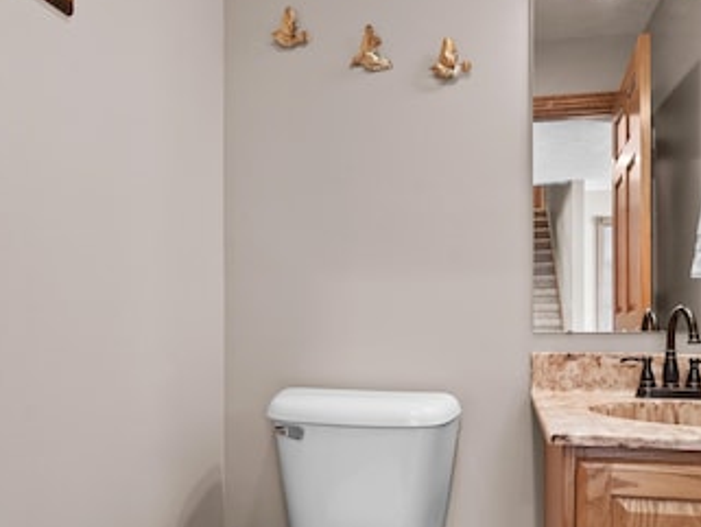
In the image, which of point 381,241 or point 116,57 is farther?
point 381,241

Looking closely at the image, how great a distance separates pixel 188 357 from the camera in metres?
1.57

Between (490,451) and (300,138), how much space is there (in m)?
1.04

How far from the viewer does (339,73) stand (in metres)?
1.73

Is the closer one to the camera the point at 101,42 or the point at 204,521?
the point at 101,42

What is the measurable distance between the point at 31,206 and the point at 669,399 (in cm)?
143

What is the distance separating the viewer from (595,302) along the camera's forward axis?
5.03 ft

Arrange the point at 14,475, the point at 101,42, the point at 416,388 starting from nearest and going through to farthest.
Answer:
the point at 14,475 → the point at 101,42 → the point at 416,388

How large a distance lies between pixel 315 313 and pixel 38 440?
79cm

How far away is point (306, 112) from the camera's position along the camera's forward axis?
1745 millimetres

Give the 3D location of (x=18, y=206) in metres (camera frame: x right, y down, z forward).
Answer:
(-0.57, -0.09, 1.08)

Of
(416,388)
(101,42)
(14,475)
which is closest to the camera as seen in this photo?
(14,475)

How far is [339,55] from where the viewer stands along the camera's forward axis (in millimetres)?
1737

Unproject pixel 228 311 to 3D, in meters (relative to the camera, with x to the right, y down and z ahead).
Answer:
(-0.36, 0.15, 1.76)

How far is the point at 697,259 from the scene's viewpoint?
1.47 meters

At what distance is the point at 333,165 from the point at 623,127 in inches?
31.7

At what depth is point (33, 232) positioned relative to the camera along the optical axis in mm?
1112

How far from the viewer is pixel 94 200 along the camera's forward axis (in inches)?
50.2

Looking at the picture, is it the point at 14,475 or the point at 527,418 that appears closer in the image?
the point at 14,475

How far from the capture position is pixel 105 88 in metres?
1.34

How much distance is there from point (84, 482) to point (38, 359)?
0.28 m

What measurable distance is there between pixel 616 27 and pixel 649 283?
0.69 metres

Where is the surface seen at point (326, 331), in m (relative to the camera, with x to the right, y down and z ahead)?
(-0.06, 0.20, 1.67)
